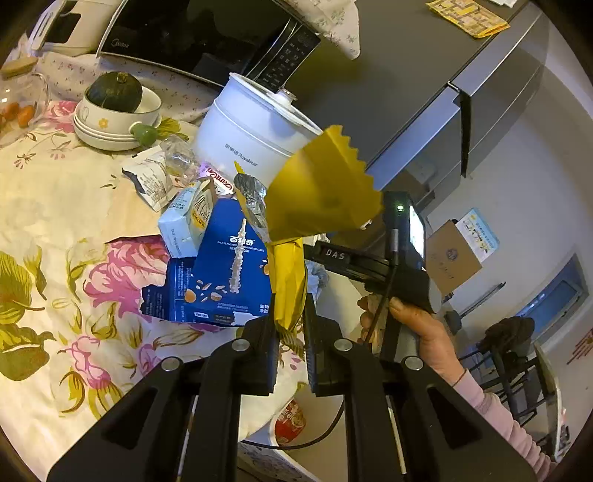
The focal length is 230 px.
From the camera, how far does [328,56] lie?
21.90 inches

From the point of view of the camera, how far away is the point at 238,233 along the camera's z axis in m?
0.26

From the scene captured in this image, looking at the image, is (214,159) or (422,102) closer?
(214,159)

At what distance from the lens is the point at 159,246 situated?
232mm

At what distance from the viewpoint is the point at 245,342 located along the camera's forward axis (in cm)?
7.7

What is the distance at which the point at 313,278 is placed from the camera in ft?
0.95

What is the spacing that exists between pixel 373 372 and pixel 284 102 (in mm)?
429

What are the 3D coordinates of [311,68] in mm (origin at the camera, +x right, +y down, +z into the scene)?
(68, -602, 603)

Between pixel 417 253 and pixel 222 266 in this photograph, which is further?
pixel 222 266

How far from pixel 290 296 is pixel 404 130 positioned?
21.13 inches

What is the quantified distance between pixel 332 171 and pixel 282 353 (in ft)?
0.75

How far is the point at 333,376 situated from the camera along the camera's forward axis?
66 millimetres

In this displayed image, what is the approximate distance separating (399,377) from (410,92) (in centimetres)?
62.0

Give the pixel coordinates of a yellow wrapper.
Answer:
(319, 193)

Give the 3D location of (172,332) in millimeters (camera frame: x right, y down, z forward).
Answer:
(-111, 81, 180)

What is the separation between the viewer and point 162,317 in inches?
6.97

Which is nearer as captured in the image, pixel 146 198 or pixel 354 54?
pixel 146 198

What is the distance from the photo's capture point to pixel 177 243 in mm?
212
